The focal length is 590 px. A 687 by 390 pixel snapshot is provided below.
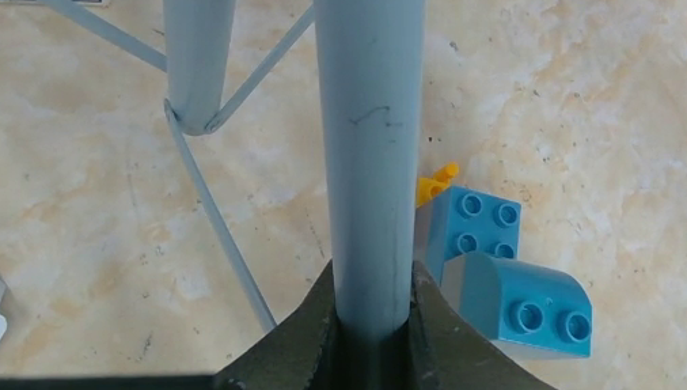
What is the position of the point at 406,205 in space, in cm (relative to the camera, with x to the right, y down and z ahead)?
(0.9, 0.2, 8.4)

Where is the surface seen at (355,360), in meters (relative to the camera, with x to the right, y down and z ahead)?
(0.002, 0.029, 0.103)

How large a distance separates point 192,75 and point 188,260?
10.3 cm

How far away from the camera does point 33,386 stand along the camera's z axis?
3.5 cm

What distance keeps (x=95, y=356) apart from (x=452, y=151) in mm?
195

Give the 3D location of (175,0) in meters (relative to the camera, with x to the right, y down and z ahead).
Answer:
(-0.041, -0.048, 0.148)

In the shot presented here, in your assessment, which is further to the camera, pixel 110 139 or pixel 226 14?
pixel 110 139

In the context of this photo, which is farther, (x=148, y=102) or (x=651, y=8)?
(x=651, y=8)

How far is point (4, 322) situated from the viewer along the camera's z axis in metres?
0.227

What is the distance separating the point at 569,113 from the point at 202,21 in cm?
25.3

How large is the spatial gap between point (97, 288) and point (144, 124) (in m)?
0.075

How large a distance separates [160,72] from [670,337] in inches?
12.02

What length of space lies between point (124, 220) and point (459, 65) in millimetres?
194

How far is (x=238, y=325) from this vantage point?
0.258 meters

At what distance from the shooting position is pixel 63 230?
25.0 cm

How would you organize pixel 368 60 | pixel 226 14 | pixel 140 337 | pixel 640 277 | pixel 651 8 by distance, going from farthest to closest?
1. pixel 651 8
2. pixel 640 277
3. pixel 140 337
4. pixel 226 14
5. pixel 368 60

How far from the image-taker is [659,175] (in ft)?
1.142

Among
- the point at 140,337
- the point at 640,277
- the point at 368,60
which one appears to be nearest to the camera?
the point at 368,60

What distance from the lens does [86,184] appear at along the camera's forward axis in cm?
25.7

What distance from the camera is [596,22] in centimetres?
36.8

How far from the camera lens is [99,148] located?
10.33 inches

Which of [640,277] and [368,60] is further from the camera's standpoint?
[640,277]

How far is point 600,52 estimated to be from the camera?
0.362 metres
